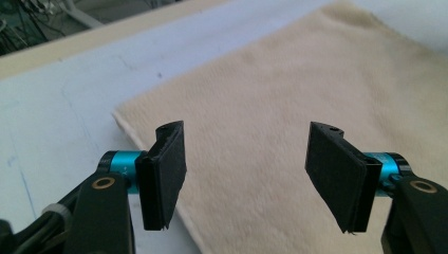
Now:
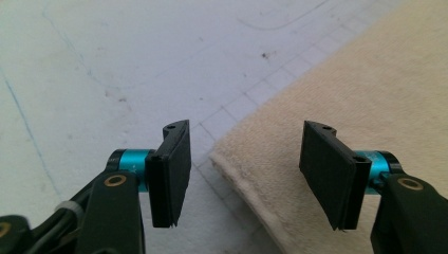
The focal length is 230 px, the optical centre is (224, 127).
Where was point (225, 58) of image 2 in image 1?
[237, 161]
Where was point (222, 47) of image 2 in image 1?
[234, 147]
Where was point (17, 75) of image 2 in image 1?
[33, 166]
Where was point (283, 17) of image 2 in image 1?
[292, 115]
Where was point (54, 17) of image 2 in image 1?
[73, 97]
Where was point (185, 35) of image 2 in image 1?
[199, 130]
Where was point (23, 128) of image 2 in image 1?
hidden
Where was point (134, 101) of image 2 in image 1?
hidden
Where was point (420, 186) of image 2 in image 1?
on the gripper
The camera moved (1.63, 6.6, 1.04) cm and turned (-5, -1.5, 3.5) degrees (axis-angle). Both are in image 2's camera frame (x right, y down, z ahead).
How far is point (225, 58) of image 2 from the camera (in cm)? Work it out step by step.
Same point in image 1: (237, 161)
Lens distortion: small
Corrected for the turn = (237, 161) rotated by (5, 1.5, -3.5) degrees = (244, 140)
Parallax in y = 140 - 58 = 82 px
Pixels from centre = 140 - 127 = 13 px
Depth = (focal length * move down - pixels from centre * move ahead) / parallax = (230 * 6.6 - 13 * 1.04) / 82 = (1518 - 13.52) / 82 = 1504.48 / 82 = 18.3 cm
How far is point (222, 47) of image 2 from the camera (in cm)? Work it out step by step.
Same point in image 1: (234, 147)
Lens distortion: small
Corrected for the turn = (234, 147) rotated by (5, 1.5, -3.5) degrees = (241, 126)
Parallax in y = 126 - 47 = 79 px
Pixels from centre = 126 - 127 = -1 px
Depth = (focal length * move down - pixels from centre * move ahead) / parallax = (230 * 6.6 - (-1) * 1.04) / 79 = (1518 - (-1.04)) / 79 = 1519.04 / 79 = 19.2 cm
